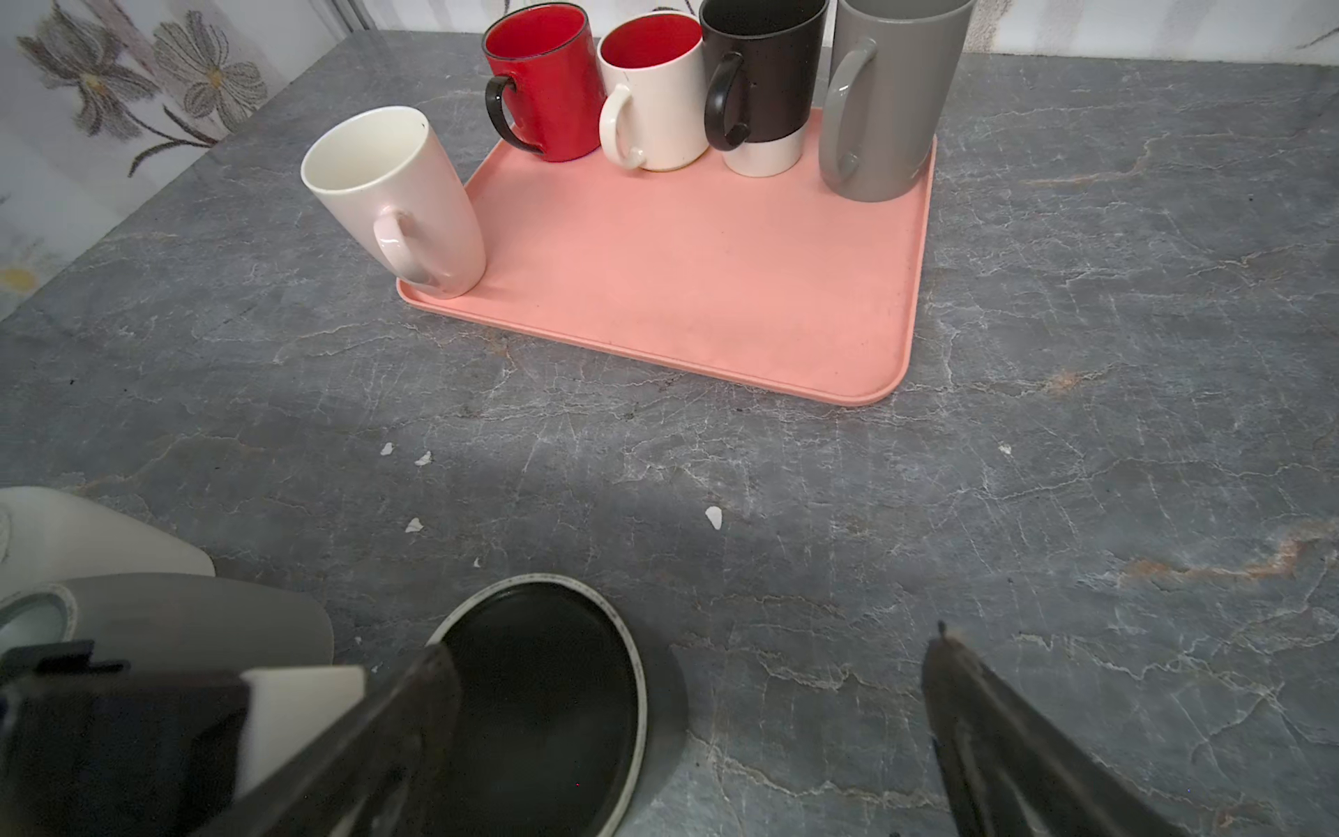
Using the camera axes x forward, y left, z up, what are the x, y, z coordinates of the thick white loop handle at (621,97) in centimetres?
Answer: (34.9, 4.9, 21.1)
